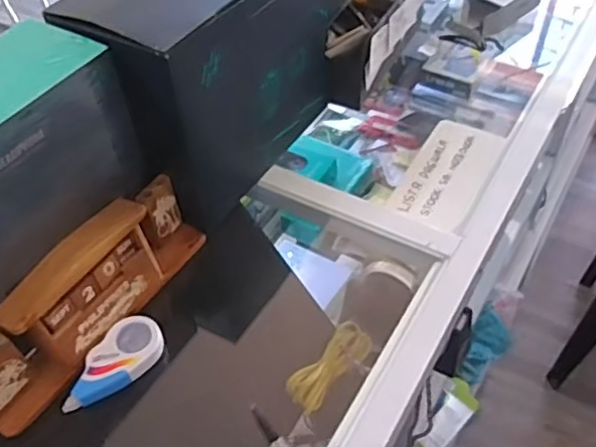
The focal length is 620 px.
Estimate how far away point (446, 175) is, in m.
0.658
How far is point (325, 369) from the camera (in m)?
0.722
